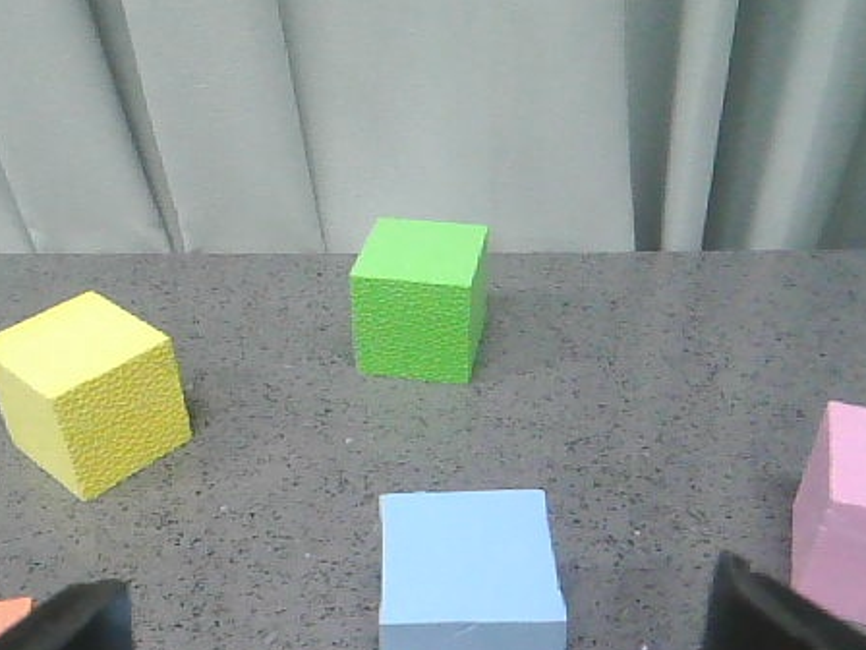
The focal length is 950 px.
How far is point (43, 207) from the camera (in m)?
0.582
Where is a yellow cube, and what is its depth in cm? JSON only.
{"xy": [87, 393], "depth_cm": 40.1}
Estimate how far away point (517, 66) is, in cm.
52.9
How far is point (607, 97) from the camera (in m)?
0.540
